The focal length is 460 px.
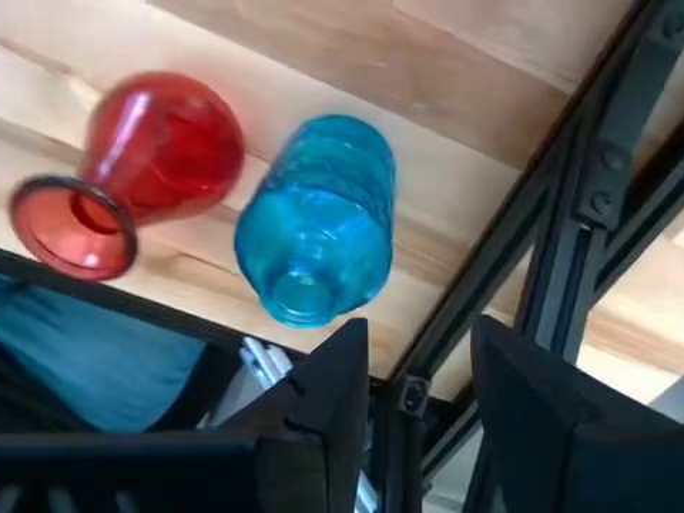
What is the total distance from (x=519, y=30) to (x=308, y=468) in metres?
0.216

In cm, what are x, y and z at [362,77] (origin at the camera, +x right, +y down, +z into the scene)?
(1.1, -8.7, 22.6)

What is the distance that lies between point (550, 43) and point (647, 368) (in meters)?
0.239

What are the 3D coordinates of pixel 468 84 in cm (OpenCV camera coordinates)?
(6.2, -8.4, 22.0)

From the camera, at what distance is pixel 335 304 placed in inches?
6.71

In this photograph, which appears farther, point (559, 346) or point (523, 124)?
point (523, 124)

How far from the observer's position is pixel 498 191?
25.1 centimetres

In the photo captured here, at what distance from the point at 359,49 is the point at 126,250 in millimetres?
137

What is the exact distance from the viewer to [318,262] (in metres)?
0.168

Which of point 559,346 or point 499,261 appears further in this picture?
point 499,261

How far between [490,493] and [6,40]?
304mm

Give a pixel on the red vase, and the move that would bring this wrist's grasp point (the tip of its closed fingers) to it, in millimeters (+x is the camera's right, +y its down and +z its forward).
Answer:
(147, 158), offset (-100, -60, 91)

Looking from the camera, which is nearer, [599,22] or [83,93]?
[599,22]

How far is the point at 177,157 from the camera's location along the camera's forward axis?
0.211 meters

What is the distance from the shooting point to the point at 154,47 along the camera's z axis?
23.0 cm

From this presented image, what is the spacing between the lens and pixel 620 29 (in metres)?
0.196

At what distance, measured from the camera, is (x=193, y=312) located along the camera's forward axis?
0.334m

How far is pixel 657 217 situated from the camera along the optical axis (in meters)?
0.220
